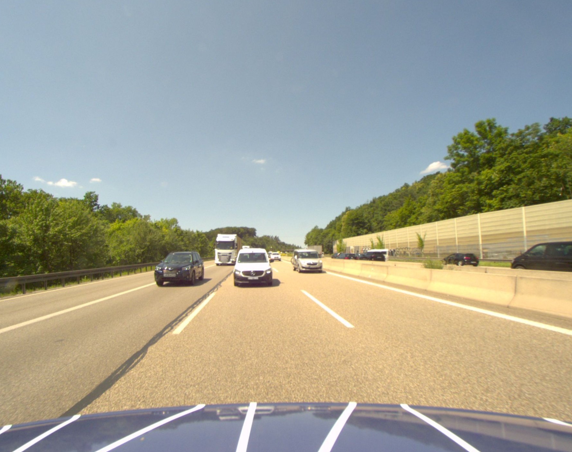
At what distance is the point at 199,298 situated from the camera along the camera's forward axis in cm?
1048

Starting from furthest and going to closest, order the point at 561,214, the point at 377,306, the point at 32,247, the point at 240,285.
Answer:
the point at 561,214 > the point at 32,247 > the point at 240,285 > the point at 377,306

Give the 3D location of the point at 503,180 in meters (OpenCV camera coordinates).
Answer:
(25.27, -5.05, 38.90)

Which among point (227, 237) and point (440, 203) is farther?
point (440, 203)

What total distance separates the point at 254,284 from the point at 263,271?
142 cm

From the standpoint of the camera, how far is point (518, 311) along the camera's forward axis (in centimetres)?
753

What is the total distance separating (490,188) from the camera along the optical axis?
45243 mm

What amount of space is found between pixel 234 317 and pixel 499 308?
6845 millimetres

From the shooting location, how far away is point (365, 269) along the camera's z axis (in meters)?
17.8

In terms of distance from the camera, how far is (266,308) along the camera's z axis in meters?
8.49

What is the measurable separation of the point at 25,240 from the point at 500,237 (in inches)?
1863

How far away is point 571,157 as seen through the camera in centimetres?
3949

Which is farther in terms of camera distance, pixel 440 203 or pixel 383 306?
pixel 440 203

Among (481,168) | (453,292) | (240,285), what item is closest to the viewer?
(453,292)

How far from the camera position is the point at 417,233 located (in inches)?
2025

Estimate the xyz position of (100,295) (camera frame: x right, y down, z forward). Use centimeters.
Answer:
(-777, 288, 1125)

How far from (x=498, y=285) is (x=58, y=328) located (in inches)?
439

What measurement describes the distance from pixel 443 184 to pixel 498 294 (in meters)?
46.7

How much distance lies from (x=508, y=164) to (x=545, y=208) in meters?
6.50

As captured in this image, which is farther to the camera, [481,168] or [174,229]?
[174,229]

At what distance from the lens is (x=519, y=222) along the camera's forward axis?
3517 centimetres

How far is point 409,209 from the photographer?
74.1 meters

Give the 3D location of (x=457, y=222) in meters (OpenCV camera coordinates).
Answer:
(22.21, -0.17, 42.07)
